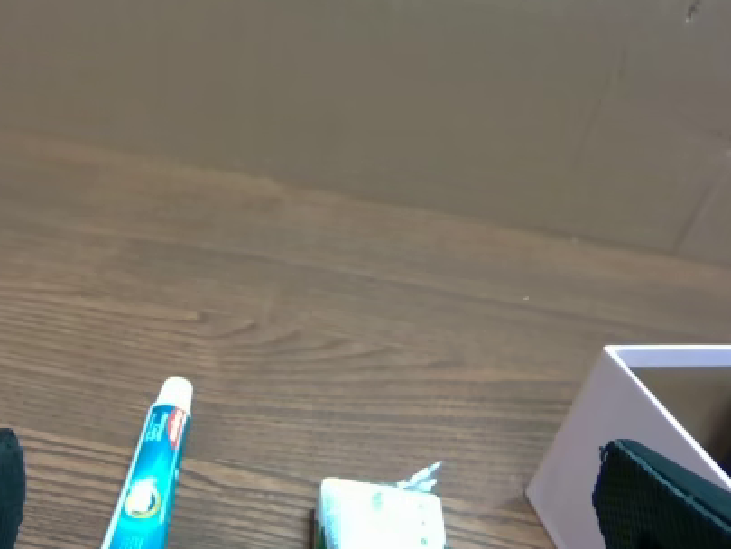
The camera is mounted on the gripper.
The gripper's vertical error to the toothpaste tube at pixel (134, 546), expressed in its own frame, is 13.9 cm down.
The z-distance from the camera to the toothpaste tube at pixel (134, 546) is 23.7 cm.
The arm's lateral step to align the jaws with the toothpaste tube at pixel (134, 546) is 7.2 cm left.
